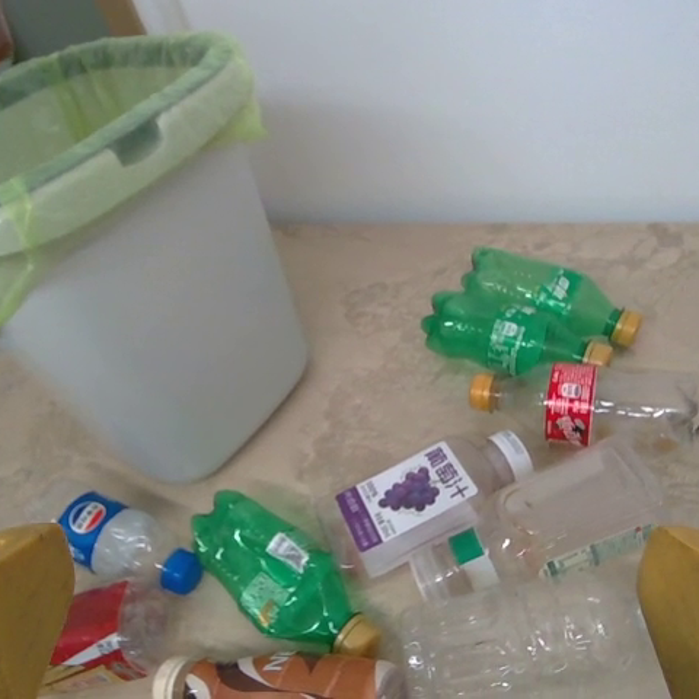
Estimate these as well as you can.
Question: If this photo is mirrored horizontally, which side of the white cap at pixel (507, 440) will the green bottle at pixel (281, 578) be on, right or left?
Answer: right

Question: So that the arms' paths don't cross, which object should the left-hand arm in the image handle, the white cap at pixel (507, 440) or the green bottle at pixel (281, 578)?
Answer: the green bottle

